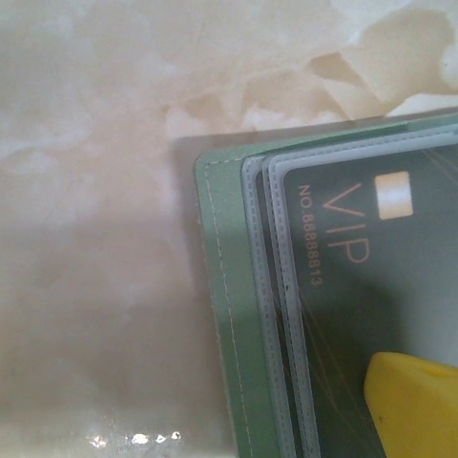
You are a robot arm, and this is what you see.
To aim the arm at the grey-green folding card holder seen at (260, 424), jog it 2cm right and 1cm down.
To aim the arm at the black VIP credit card seen at (387, 228), jog it 5cm right and 3cm up.
